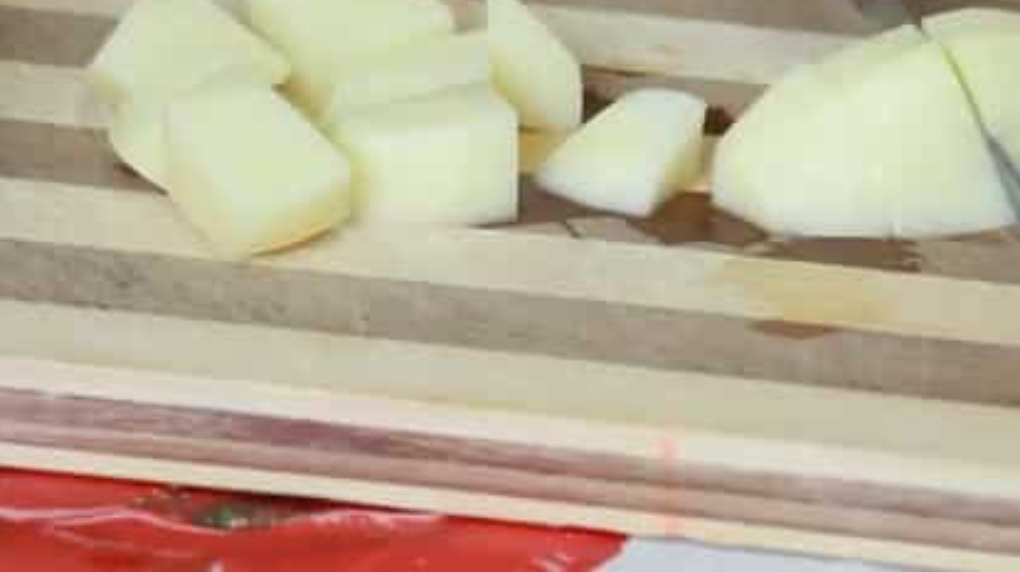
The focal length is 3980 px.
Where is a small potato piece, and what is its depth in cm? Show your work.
Location: (336, 16)
Edge pixels: (250, 8), (452, 25)
Apparent size = √((452 - 250)² + (25 - 8)²) = 203 px
Actual size ≈ 3.7 cm
Distance from the camera = focal length × actual size / apparent size = 3980 × 3.7 / 203 = 72.5 cm
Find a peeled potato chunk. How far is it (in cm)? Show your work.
Location: (863, 149)
Edge pixels: (715, 159), (984, 144)
Apparent size = √((984 - 715)² + (159 - 144)²) = 269 px
Actual size ≈ 4.7 cm
Distance from the camera = focal length × actual size / apparent size = 3980 × 4.7 / 269 = 69.5 cm
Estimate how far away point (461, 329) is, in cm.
66.0
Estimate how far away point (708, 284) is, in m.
0.672
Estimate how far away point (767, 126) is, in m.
0.699
